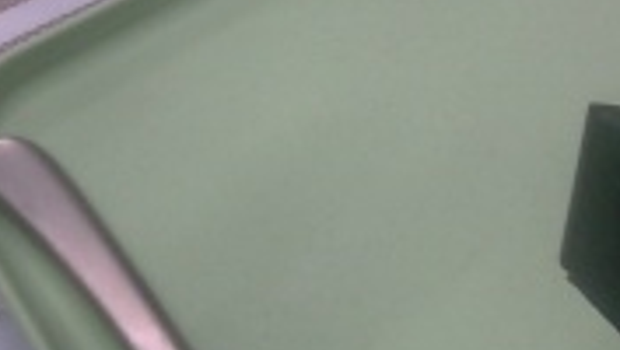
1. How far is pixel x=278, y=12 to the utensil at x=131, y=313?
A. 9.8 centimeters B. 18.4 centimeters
A.
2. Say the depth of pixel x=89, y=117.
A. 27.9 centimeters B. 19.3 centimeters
B.
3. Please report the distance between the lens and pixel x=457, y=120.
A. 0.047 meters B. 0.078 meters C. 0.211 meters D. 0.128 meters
C.
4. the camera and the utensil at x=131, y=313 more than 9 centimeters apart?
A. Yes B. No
A.
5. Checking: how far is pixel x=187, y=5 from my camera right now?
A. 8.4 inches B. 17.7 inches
A.
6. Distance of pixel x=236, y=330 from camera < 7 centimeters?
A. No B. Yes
A.
